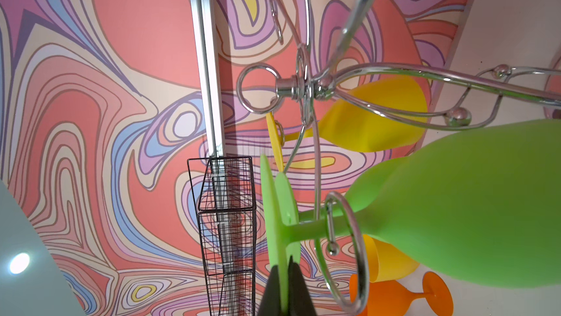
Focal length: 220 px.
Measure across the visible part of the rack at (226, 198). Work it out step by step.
Real span ≈ 16.1 cm
Edges: (201, 249), (255, 244)
Apparent span = √((255 - 201)² + (249 - 244)²) = 54 px
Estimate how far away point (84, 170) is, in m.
0.506
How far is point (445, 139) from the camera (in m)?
0.116
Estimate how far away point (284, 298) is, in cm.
7.5
